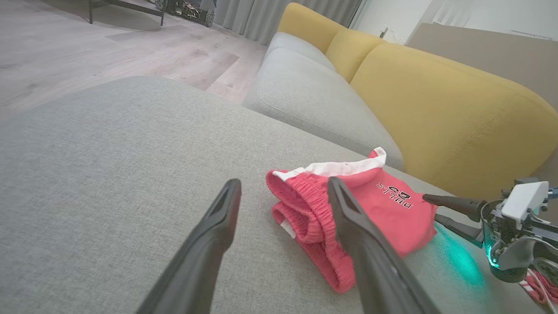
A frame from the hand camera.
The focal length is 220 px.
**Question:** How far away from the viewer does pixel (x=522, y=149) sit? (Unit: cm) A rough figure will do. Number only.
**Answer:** 59

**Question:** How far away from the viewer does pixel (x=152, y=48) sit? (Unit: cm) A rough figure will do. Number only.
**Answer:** 153

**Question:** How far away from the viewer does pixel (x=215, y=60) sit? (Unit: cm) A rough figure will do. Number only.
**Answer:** 188

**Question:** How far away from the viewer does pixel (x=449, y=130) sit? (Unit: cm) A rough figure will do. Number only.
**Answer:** 66

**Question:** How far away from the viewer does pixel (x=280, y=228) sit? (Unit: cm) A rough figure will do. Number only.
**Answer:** 23

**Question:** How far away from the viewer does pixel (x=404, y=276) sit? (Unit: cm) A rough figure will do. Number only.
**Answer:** 6

